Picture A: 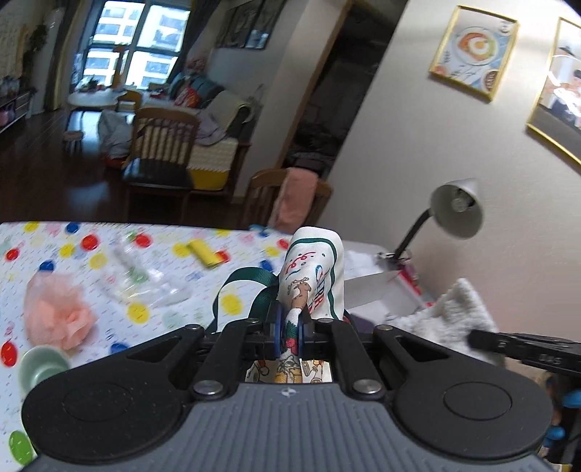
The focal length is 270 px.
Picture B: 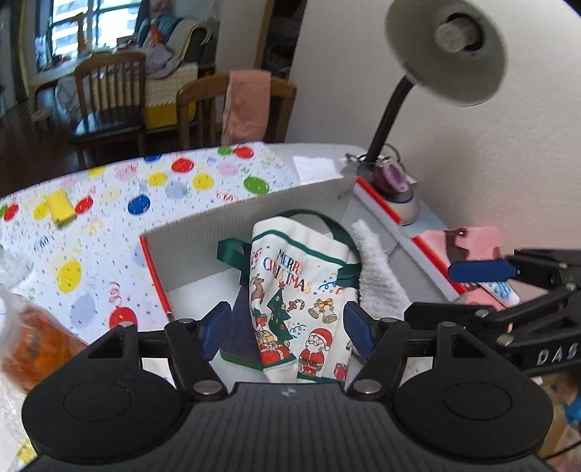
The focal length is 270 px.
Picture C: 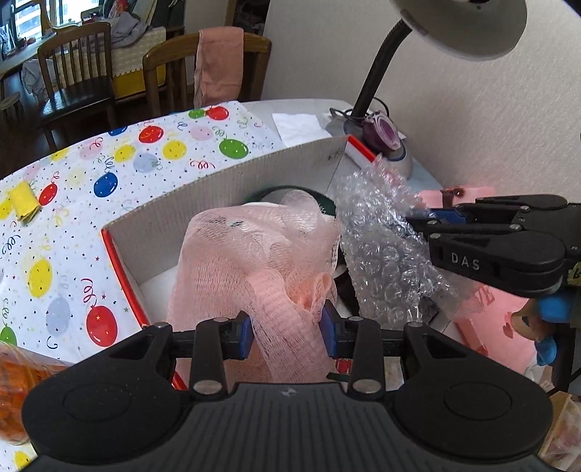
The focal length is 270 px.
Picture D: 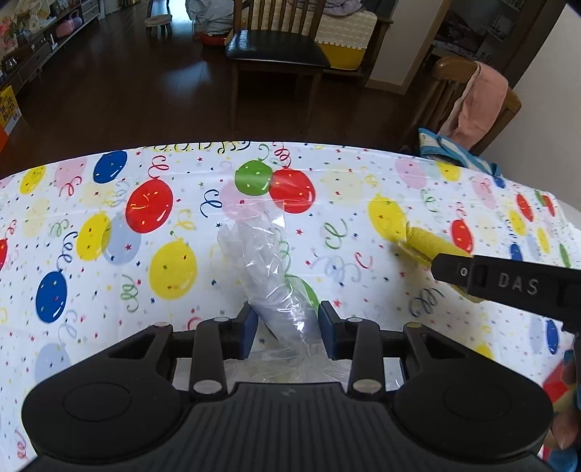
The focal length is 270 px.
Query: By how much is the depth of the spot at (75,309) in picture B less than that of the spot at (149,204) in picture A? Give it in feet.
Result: 5.0 ft.
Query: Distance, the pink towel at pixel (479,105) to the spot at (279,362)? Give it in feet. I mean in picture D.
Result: 2.9 ft.
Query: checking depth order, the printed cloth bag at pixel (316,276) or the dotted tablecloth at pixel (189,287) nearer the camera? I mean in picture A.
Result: The printed cloth bag.
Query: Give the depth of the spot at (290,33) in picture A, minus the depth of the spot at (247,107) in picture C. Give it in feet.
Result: 3.7 ft.
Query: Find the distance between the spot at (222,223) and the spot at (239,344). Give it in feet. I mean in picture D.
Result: 0.4 ft.
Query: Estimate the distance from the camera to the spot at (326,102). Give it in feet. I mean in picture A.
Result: 11.9 ft.
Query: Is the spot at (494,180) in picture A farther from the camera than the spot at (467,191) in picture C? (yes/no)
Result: Yes.
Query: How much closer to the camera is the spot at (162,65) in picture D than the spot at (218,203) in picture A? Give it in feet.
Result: 2.3 ft.
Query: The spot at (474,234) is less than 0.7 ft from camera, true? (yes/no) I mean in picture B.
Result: No.
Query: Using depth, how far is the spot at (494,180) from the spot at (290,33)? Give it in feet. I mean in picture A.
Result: 5.8 ft.
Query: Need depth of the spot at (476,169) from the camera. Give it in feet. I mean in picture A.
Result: 2.3 ft.
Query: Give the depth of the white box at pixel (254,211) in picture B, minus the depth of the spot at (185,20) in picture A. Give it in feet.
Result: -8.8 ft.
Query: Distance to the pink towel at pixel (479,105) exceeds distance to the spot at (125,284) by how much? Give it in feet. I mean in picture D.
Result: 1.4 ft.
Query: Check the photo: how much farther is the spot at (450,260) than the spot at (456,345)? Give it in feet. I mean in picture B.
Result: 1.1 ft.
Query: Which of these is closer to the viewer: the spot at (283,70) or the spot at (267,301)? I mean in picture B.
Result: The spot at (267,301).
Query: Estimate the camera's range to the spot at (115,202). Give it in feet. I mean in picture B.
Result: 1.2 ft.
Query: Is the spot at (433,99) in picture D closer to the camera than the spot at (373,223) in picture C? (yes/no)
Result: No.
